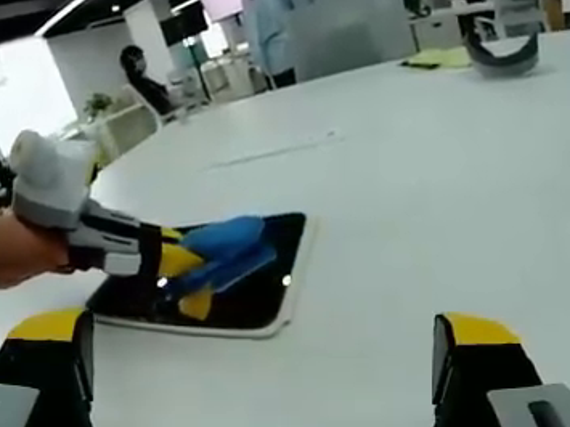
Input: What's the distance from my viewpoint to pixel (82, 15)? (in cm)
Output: 421.9
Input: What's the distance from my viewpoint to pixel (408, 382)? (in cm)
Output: 17.1
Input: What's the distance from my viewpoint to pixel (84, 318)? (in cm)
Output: 9.7
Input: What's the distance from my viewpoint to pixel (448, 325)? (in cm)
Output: 9.7
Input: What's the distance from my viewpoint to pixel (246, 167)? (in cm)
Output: 55.2
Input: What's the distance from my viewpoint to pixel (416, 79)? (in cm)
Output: 70.1
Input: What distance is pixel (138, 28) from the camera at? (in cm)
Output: 473.4
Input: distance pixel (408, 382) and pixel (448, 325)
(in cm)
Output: 9.9
